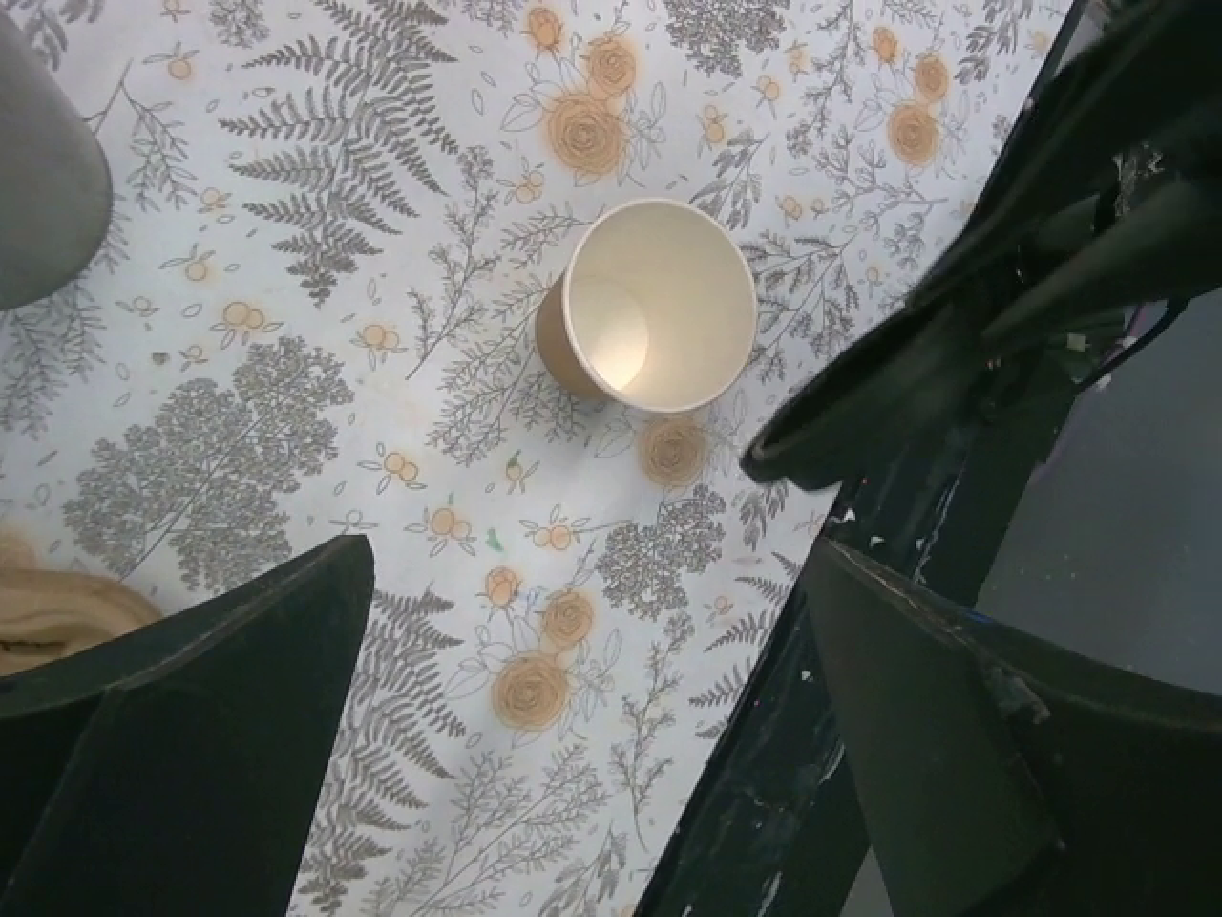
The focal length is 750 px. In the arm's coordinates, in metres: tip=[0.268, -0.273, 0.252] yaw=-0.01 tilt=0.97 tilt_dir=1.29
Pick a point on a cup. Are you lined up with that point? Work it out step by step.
Cup: at (646, 319)
Spot straight below the gripper: (427, 520)
Offset right in the picture: about 0.114 m
Offset up in the picture: about 0.106 m
Picture right, in the arm's axes = (cos(yaw), sin(yaw)) = (cos(-0.01), sin(-0.01)) = (1.000, -0.010)
Picture up, in the arm's axes = (-sin(yaw), cos(yaw)) = (0.010, 1.000)
Move = offset right * picture right + offset up * picture up = 0.114 * (1.000, -0.010) + 0.106 * (0.010, 1.000) = (0.115, 0.105) m
Target = tip + move = (0.268, -0.273) + (0.115, 0.105) = (0.383, -0.168) m
Distance to move = sqrt(0.115^2 + 0.105^2) = 0.156 m
Lined up (within 0.02 m)? 0.156 >= 0.02, so no
